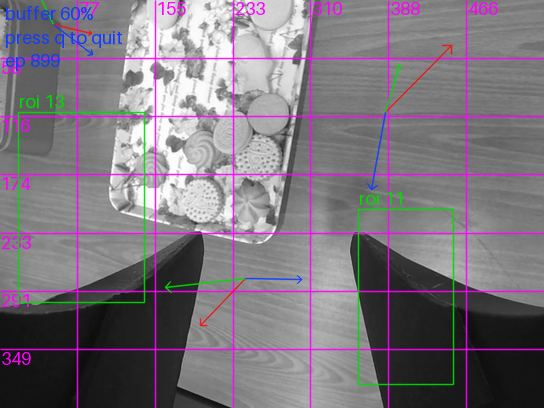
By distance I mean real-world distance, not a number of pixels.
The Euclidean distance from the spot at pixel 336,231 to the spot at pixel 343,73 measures 15.2 cm.
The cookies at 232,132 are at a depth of 33.3 cm.
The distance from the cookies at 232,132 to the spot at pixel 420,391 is 29.0 cm.
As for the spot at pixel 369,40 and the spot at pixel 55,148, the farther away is the spot at pixel 55,148.
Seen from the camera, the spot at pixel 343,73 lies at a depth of 31.6 cm.
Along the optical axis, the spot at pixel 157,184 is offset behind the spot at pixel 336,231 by 5.3 cm.
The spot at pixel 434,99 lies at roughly 29.1 cm from the camera.
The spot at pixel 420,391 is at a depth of 8.1 cm.
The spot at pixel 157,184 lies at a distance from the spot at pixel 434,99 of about 29.6 cm.
